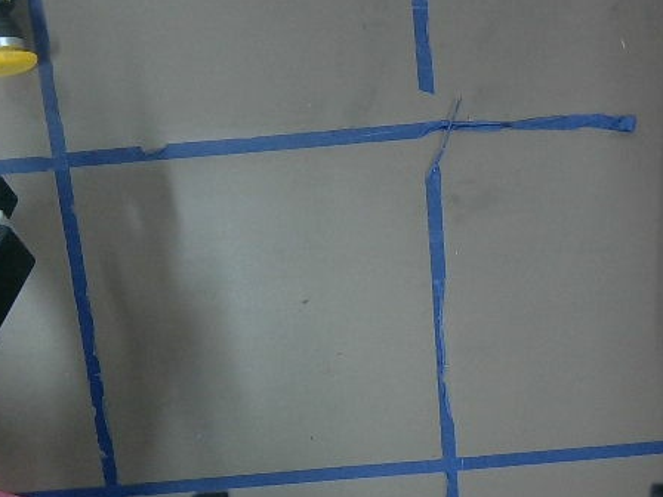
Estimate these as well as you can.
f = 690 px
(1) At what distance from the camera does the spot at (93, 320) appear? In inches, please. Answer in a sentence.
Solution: The camera is 19.1 inches from the spot at (93, 320).
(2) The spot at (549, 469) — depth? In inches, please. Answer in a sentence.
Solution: It's about 19.0 inches away.
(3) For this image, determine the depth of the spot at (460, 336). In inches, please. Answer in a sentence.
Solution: Its depth is about 18.5 inches.
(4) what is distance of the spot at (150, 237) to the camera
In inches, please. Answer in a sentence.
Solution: The camera is 18.6 inches from the spot at (150, 237).
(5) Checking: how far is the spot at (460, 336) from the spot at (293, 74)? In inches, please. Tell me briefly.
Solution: Best guess: 8.2 inches.
